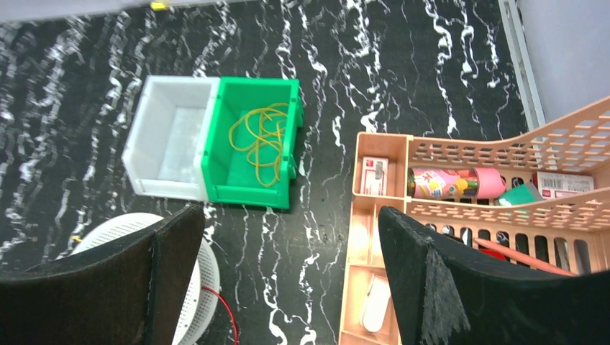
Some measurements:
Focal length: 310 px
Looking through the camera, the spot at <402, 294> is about 11.4 cm away.
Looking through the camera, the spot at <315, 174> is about 48.5 cm away.
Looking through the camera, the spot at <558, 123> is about 31.5 cm away.
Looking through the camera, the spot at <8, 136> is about 58.0 cm away.
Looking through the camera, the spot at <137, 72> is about 59.1 cm away.
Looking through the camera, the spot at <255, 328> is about 42.6 cm away.
